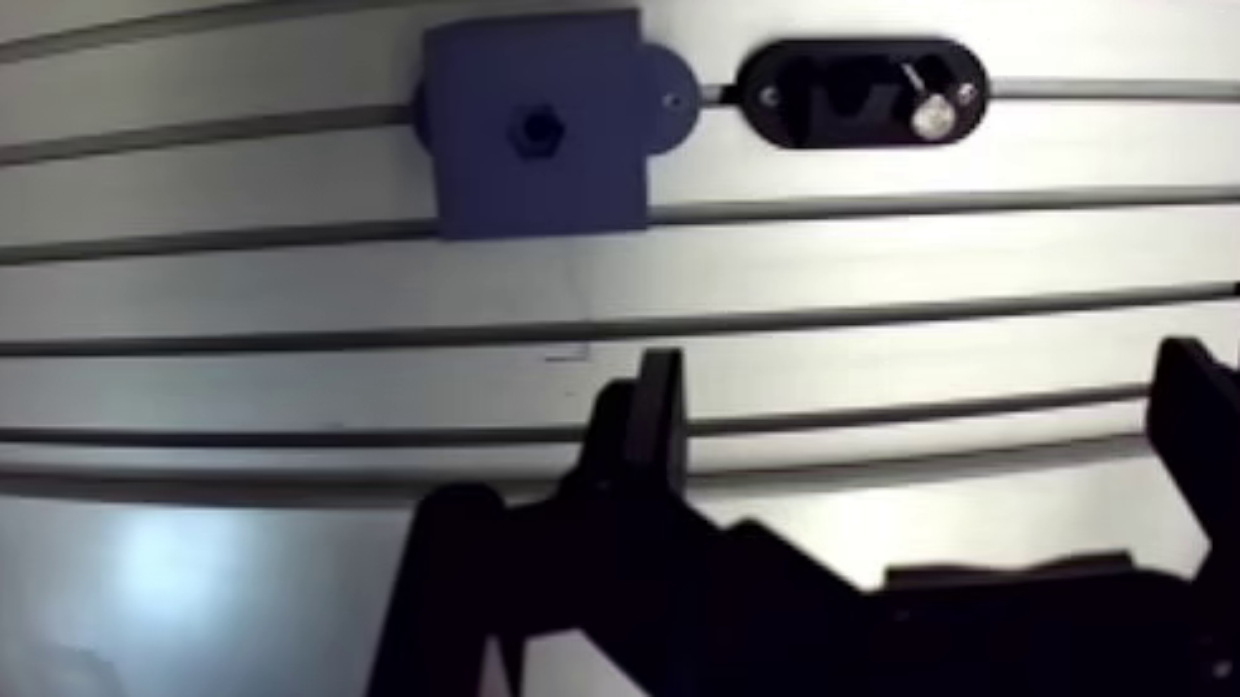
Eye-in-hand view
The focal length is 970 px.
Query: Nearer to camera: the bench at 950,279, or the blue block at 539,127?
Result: blue block
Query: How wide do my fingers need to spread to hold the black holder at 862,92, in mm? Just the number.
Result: 45
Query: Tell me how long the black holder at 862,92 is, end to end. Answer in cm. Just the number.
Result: 10.6
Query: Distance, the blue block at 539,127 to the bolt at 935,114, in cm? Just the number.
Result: 14.4
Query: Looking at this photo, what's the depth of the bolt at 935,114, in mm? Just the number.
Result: 353
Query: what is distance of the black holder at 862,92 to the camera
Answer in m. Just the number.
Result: 0.379
